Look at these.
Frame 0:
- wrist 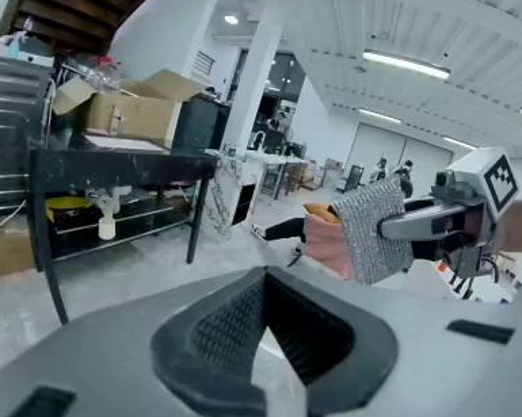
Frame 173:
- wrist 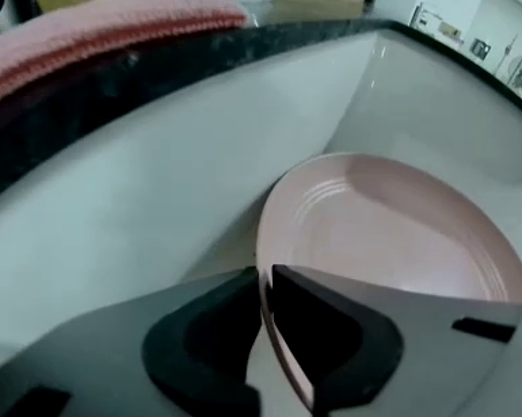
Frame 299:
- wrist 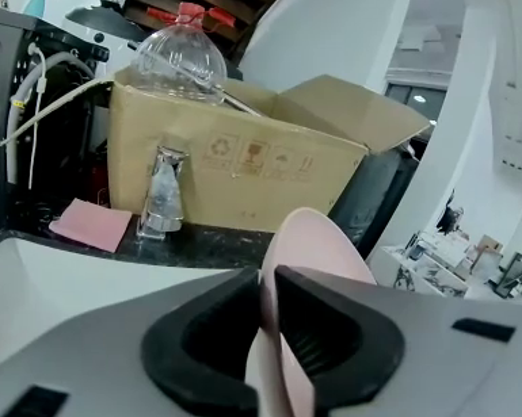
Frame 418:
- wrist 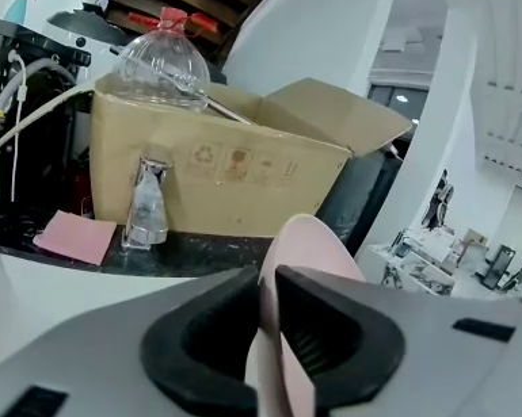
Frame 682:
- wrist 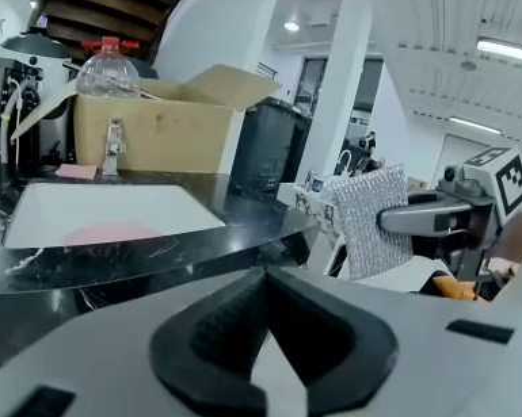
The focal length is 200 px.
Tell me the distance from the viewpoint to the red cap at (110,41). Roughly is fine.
Approx. 0.5 m.
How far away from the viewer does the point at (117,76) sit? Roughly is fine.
Approx. 0.5 m.
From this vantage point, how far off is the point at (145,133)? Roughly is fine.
Approx. 0.6 m.
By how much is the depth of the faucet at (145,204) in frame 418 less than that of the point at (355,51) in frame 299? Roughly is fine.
0.4 m.
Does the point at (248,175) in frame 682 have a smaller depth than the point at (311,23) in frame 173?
No.
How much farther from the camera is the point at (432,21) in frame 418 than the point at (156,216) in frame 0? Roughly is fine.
1.4 m.
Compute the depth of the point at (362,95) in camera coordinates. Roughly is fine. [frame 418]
Approx. 0.7 m.
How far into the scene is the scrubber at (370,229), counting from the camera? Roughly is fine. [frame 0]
Approx. 0.2 m.
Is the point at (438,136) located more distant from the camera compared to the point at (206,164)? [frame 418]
Yes.
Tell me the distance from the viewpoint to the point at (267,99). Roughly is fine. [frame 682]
Approx. 1.2 m.
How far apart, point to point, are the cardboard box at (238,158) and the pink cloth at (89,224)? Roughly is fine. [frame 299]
Approx. 0.3 m.
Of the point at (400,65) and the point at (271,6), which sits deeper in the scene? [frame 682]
The point at (400,65).
